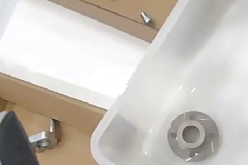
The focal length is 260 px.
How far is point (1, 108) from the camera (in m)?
0.372
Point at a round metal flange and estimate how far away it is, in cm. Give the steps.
Pixel: (193, 135)
Edges: (167, 136), (219, 136)
Size in the image = 219 − 167 = 52 px
Physical size ≈ 5.4 cm
Depth = focal length × physical size ÷ size in the image = 260 × 5.4 ÷ 52 = 27.0 cm
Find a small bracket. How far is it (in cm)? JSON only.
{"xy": [43, 139], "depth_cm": 32.2}
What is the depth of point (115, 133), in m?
0.242
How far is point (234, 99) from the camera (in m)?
0.280
